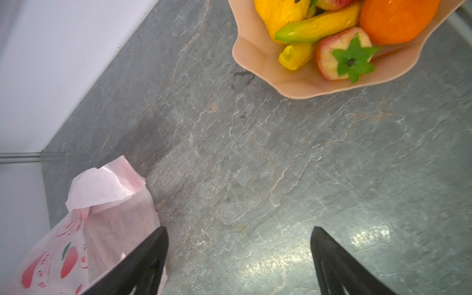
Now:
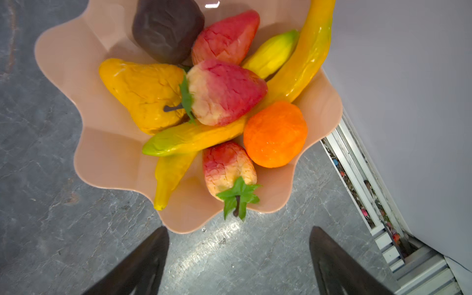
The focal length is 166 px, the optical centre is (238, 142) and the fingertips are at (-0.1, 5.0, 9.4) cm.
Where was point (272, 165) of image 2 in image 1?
[394, 40]
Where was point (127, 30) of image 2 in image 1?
out of view
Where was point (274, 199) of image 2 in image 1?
[394, 71]
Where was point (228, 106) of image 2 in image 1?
out of view
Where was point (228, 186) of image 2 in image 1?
[343, 48]
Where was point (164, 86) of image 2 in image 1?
out of view
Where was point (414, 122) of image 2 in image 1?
out of view
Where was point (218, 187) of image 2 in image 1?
[333, 50]
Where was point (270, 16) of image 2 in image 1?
out of view
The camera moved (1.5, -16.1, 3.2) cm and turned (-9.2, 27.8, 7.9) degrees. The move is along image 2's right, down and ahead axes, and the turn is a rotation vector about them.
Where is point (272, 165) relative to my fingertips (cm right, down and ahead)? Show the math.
Same point in image 1: (394, 40)
Lens distortion: small
Corrected for the turn = (394, 40) rotated by (9.2, -27.8, -7.9) degrees = (279, 18)
Disparity in y = 18 - 165 = -147 px
Pixels from centre = 18 - 142 = -124 px
Depth = (focal length * move down - pixels from centre * move ahead) / disparity = (166 * (-16.1) - (-124) * 3.2) / (-147) = (-2672.6 - (-396.8)) / (-147) = -2275.8 / (-147) = 15.5 cm
Right of the camera = (x - centre x) * depth / focal length = (272 - 238) * 15.5 / 166 = 3.2 cm
Down from the camera = (y - centre y) * depth / focal length = (165 - 142) * 15.5 / 166 = 2.1 cm
Offset = (right, down, depth) - fingertips = (3.2, 2.1, 15.5) - (-0.1, 5.0, 9.4) = (3.3, -2.9, 6.1) cm
Between the fingers? no
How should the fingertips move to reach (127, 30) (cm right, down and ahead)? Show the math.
Same point in image 1: out of view, so can't triangulate
Depth by eye: about 16.2 cm
Right of the camera: about -10.9 cm
Down from the camera: about -10.2 cm
Offset = (right, down, depth) - fingertips = (-10.9, -10.2, 16.2) - (-0.1, 5.0, 9.4) = (-10.8, -15.2, 6.8) cm
Between the fingers? no
